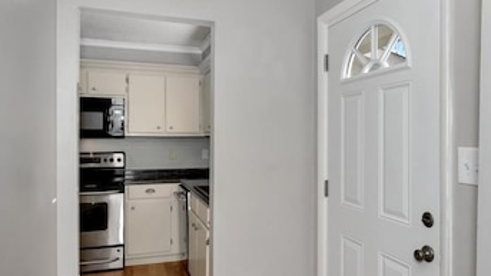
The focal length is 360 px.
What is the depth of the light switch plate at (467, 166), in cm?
131.8
